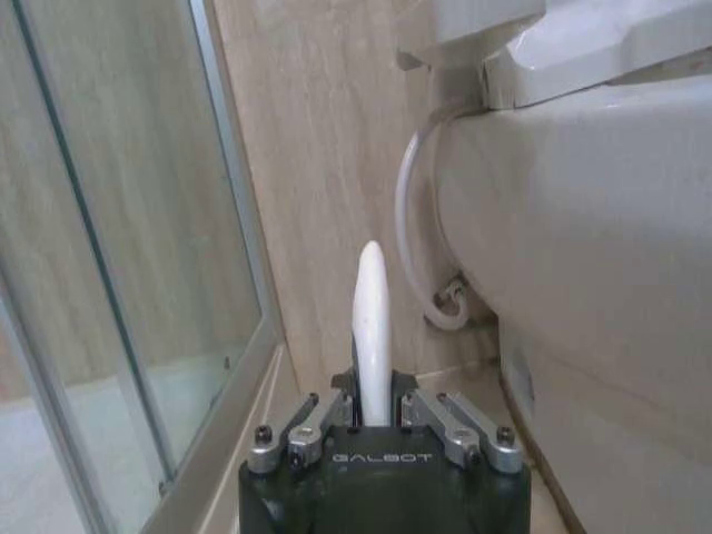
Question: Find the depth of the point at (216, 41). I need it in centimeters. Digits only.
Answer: 64.4

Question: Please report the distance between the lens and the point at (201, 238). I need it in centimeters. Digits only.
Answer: 64.9

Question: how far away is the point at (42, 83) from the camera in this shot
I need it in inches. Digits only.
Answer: 14.4

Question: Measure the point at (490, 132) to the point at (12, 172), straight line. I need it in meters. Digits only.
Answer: 0.444

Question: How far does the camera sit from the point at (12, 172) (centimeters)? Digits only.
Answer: 32.3

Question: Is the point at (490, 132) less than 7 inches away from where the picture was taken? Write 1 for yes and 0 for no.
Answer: 0

